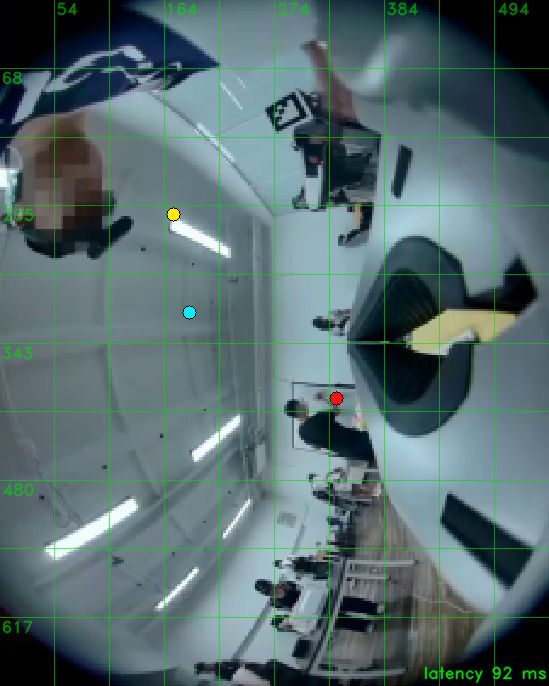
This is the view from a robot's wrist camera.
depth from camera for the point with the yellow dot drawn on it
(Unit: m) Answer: 2.39
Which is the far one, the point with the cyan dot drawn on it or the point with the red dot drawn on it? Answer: point with the cyan dot drawn on it
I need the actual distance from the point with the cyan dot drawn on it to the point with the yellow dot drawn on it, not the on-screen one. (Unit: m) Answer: 2.03
